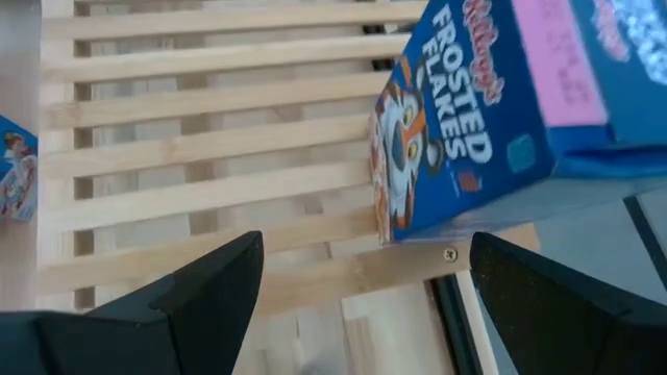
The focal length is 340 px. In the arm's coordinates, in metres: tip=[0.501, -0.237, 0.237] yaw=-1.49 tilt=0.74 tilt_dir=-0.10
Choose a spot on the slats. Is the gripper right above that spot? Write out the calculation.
Slats: at (208, 135)
Spot straight below the gripper: (335, 276)
Gap right in the picture ≈ -0.070 m
Gap up in the picture ≈ 0.071 m
Picture right, in the arm's axes = (cos(yaw), sin(yaw)) = (cos(-1.49), sin(-1.49)) = (0.081, -0.997)
Picture up, in the arm's axes = (-sin(yaw), cos(yaw)) = (0.997, 0.081)
Move = gap right × picture right + gap up × picture up = -0.070 × (0.081, -0.997) + 0.071 × (0.997, 0.081) = (0.065, 0.076) m
Goal = tip + move = (0.501, -0.237) + (0.065, 0.076) = (0.566, -0.161) m
Length of the move = √(0.065² + 0.076²) = 0.100 m
Lined up (within 0.02 m)? 0.100 ≥ 0.02, so no
